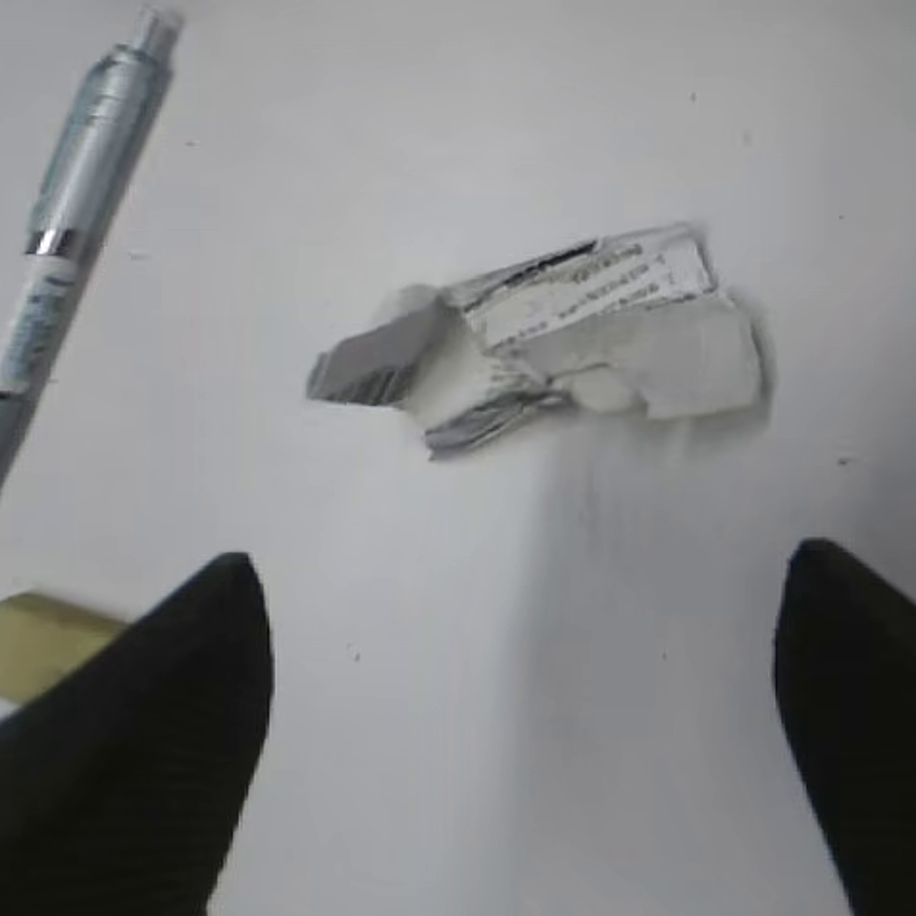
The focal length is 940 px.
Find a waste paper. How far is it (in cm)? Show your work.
Position in the image: (541, 345)
Endpoints: (308, 381), (749, 312)
Size in the image = sqrt((749 - 308)^2 + (381 - 312)^2) = 446 px
Physical size: about 9.1 cm
Distance from the camera = focal length * physical size / size in the image = 940 * 9.1 / 446 = 19.2 cm
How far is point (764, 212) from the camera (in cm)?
19.6
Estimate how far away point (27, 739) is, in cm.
7.6
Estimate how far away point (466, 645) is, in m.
0.207
